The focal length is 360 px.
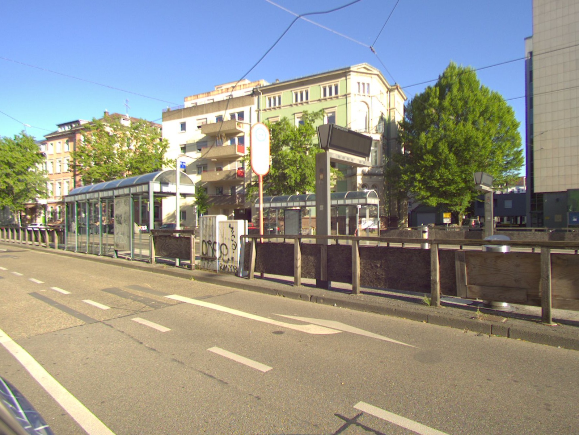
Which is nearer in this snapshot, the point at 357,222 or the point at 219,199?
the point at 357,222

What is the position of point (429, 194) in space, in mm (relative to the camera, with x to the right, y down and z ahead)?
(11987, -1956, 30696)

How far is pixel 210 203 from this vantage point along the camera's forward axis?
4208 cm

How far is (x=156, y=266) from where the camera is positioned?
11100mm

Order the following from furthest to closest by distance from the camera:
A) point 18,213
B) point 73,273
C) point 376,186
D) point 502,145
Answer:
1. point 18,213
2. point 376,186
3. point 502,145
4. point 73,273

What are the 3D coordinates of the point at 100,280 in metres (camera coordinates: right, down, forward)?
(-4.82, 1.55, 9.35)

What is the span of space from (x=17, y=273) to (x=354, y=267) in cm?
1030

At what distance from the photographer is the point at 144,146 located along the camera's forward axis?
43992 mm

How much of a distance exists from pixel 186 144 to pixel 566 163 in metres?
40.5

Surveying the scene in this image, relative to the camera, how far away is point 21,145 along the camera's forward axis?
57270mm

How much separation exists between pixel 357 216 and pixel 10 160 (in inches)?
2163

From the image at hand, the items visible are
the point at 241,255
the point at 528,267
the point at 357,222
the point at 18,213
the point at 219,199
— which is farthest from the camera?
the point at 18,213

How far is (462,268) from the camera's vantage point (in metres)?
5.25

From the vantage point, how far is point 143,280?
9.22 metres

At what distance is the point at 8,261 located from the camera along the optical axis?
14.3 m

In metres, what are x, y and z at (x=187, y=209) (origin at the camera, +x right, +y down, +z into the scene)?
(-12.87, -1.01, 45.84)

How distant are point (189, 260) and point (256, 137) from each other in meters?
3.92

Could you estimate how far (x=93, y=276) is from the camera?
10.0 metres

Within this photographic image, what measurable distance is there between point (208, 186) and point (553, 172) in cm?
3596

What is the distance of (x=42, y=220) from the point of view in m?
63.0

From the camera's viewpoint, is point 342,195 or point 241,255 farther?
point 342,195

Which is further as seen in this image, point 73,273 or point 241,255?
point 73,273

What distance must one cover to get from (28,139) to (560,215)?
7200 cm
